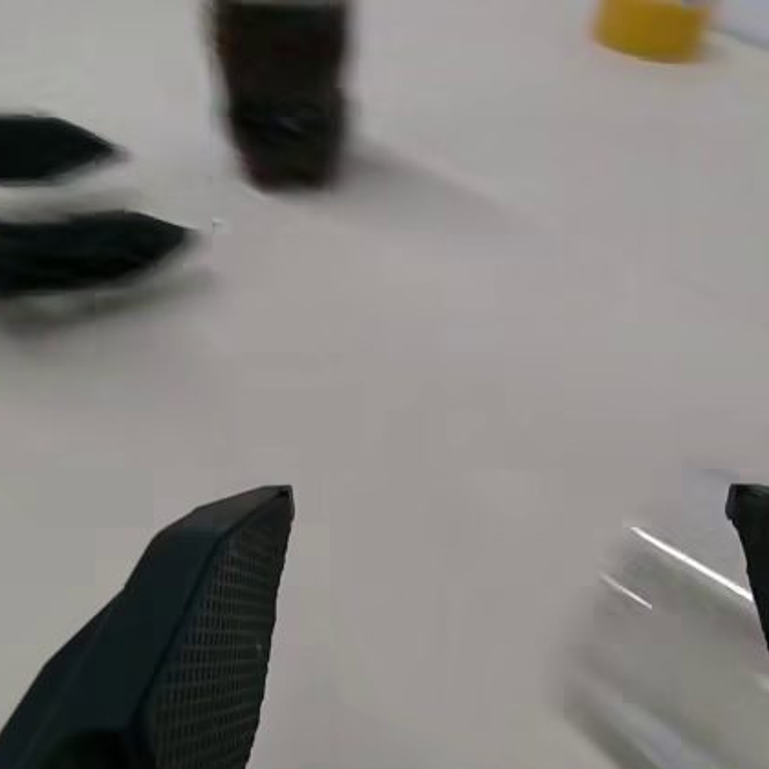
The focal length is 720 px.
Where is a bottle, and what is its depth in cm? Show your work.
Location: (266, 86)
Edge pixels: (224, 94), (345, 94)
Apparent size = 345 - 224 = 121 px
Physical size ≈ 5.3 cm
Distance = focal length · physical size / apparent size = 720 · 5.3 / 121 = 31.5 cm
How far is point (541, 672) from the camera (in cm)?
18.6
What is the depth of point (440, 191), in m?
0.36
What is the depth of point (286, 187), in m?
0.35
